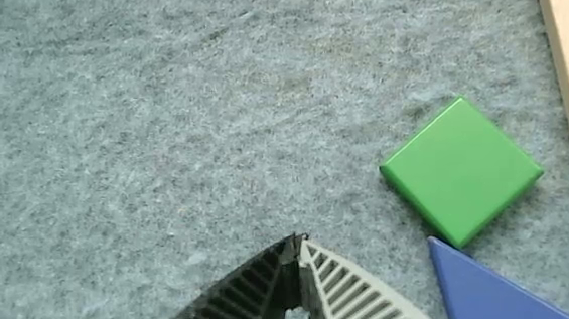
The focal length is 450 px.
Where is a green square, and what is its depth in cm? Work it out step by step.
Position in the image: (462, 170)
Edges: (418, 212), (501, 131)
Apparent span = √((501 − 418)² + (212 − 131)²) = 116 px
Real span ≈ 3.5 cm
Depth = focal length × real span ÷ apparent span = 450 × 3.5 ÷ 116 = 13.6 cm
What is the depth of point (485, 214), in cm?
13.3
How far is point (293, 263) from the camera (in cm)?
11.7
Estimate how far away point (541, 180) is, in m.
0.142
